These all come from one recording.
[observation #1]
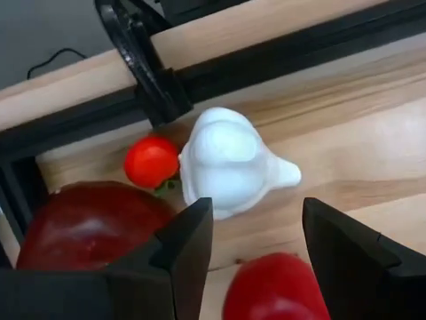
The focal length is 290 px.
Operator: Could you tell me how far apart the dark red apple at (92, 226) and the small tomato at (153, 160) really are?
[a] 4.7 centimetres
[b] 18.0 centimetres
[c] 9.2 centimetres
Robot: a
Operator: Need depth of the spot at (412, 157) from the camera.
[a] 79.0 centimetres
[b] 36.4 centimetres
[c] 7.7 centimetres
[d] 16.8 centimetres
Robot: d
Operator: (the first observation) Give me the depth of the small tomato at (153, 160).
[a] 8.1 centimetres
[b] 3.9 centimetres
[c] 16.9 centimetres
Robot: c
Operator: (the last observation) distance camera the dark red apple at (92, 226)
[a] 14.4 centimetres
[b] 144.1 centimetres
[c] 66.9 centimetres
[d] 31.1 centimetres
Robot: a
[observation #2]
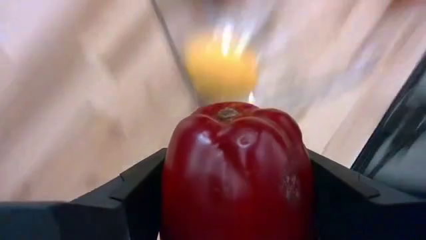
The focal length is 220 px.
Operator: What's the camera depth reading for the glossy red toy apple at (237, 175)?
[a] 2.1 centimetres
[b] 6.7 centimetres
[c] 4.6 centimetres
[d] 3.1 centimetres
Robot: b
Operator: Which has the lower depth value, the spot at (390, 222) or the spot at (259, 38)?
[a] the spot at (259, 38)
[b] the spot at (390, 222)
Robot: b
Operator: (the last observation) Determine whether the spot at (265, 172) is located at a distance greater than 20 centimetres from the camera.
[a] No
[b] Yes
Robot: a
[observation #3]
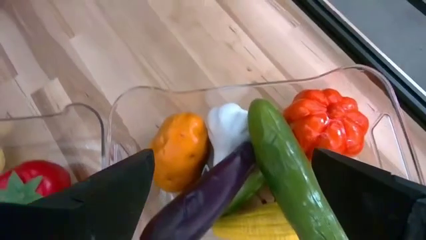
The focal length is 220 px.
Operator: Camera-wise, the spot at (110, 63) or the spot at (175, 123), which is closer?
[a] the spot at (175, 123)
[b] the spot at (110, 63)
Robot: a
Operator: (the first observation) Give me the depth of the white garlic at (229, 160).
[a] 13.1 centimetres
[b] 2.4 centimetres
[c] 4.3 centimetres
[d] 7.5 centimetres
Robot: a
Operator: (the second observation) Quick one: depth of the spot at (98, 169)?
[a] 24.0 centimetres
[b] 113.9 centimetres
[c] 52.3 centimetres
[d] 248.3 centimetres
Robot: a
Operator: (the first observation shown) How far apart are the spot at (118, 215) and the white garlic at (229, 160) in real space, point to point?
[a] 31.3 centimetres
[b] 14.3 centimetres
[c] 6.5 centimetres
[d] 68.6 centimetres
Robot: c
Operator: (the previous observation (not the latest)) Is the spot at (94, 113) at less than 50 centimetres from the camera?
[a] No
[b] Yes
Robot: b
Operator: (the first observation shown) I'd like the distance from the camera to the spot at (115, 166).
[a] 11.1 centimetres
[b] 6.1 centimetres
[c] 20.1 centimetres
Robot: c
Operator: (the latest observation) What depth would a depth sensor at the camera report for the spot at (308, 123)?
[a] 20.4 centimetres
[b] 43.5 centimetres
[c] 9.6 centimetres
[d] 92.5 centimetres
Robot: a
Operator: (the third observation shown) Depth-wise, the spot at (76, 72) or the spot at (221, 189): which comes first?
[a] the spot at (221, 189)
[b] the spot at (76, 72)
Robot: a
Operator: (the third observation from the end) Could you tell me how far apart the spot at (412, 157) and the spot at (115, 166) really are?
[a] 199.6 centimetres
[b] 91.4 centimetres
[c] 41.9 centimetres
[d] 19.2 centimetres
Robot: d
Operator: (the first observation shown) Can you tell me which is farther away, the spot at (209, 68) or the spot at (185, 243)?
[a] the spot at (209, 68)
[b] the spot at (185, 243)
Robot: a
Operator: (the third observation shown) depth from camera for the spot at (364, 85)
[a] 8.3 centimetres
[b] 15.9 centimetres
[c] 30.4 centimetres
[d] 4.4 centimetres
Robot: c
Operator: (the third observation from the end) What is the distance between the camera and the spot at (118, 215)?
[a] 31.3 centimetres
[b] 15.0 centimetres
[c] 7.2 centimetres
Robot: b
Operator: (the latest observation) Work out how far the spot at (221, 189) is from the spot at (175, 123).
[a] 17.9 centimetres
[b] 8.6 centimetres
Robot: b
